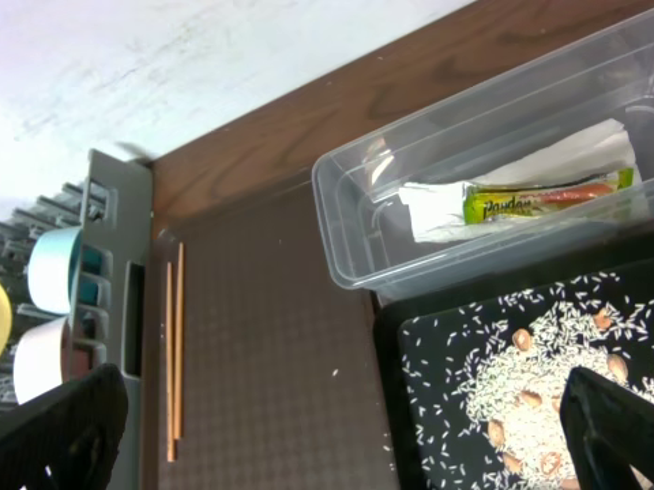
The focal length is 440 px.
What distance is point [631, 334] from the camera at?
Options: 187 millimetres | 334 millimetres
334 millimetres
Which is nearer to us in this shot, point [52, 214] or point [327, 368]?
Options: point [52, 214] | point [327, 368]
point [327, 368]
From this vantage point, how far off is point [443, 143]?
Options: 422 millimetres | 817 millimetres | 1583 millimetres | 218 millimetres
422 millimetres
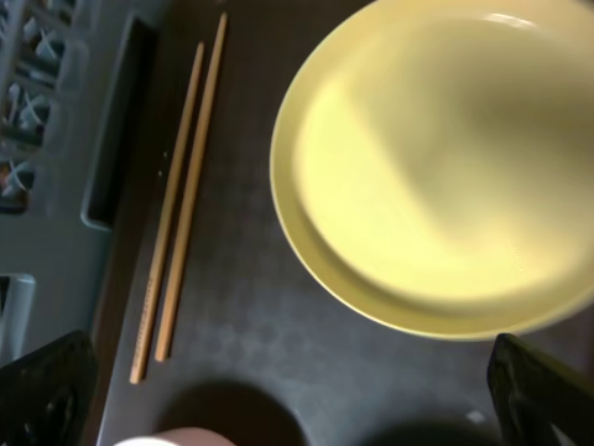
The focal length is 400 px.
What distance is point [145, 109] from the camera at?
Options: 2448 millimetres | 1201 millimetres | 289 millimetres | 589 millimetres
289 millimetres
Which is nearer to us in this shot, point [74, 336] or point [448, 397]?
Options: point [448, 397] | point [74, 336]
point [74, 336]
From this vantage point, how far off is point [301, 183]?
Options: 243 millimetres | 56 millimetres | 116 millimetres
243 millimetres
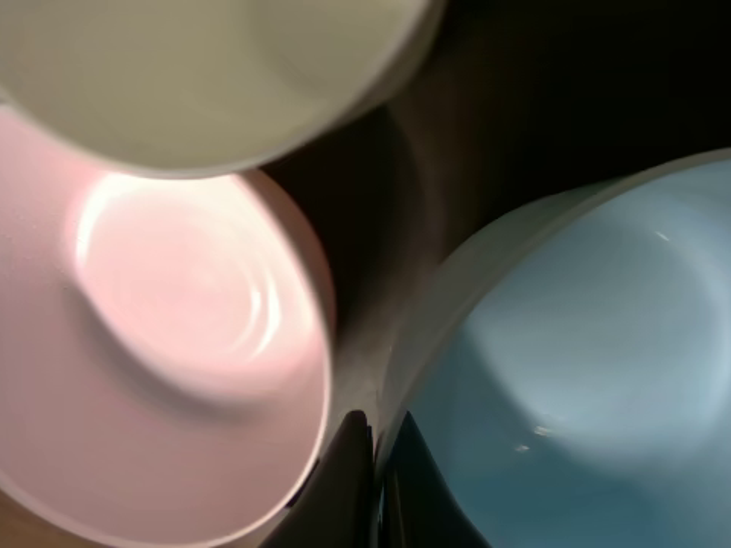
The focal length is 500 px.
What distance is point [174, 442] from the camera at?
Options: 164 millimetres | 238 millimetres | 113 millimetres
164 millimetres
From this vantage point, how far off is point [20, 442]?
Options: 346 millimetres | 225 millimetres | 534 millimetres | 146 millimetres
146 millimetres
